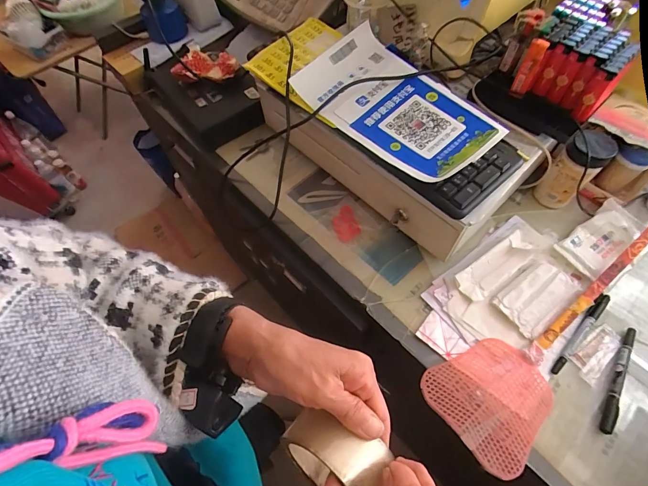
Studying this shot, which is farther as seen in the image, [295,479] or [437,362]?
[295,479]

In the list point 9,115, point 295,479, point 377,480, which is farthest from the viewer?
point 9,115

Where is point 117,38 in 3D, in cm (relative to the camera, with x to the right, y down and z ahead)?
(-43.1, -42.8, 72.0)

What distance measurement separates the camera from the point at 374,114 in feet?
1.493

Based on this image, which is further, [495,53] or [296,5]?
[296,5]

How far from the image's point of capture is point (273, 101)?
1.786 ft

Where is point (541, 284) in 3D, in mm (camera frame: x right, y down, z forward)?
(290, 55, 448)

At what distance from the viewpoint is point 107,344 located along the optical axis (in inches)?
8.57

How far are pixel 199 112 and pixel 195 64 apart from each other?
8.3 cm

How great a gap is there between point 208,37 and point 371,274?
2.021ft

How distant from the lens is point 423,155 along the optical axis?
0.418 m

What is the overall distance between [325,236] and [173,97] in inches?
17.08

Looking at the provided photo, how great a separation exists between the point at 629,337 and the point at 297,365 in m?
0.447

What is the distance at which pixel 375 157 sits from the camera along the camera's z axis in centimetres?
43.9

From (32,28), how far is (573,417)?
6.669 feet

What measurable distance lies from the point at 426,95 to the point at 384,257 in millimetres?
230

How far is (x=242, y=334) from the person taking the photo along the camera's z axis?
26.0 cm

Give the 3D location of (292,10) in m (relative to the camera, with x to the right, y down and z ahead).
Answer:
(-0.057, -0.429, 0.630)

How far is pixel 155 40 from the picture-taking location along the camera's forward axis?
0.709m

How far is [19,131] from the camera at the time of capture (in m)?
1.594

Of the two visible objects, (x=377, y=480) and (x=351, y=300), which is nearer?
(x=377, y=480)

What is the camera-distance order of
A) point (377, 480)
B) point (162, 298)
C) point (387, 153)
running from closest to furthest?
point (377, 480) → point (162, 298) → point (387, 153)

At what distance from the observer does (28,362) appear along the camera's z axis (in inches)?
6.53
